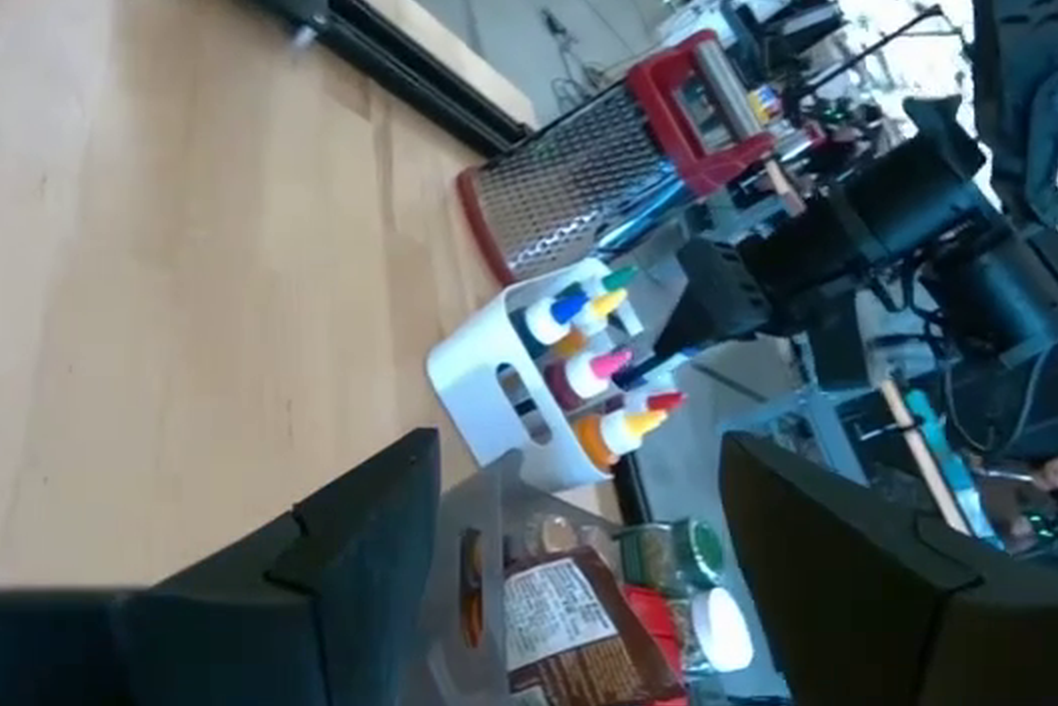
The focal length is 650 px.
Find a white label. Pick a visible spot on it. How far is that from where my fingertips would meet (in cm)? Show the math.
Where the fingertips would meet: at (590, 459), depth: about 10.9 cm
White label: at (555, 613), depth: about 30.7 cm
Forward = object depth - fingertip depth = 30.7 - 10.9 = 19.8 cm
Right of the fingertips: about 0.3 cm
Down from the fingertips: about 10.7 cm
Distance = sqrt(forward^2 + right^2 + down^2) = sqrt(19.8^2 + 0.3^2 + 10.7^2) = 22.5 cm
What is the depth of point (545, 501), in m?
0.381
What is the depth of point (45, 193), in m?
0.294
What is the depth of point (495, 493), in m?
0.320
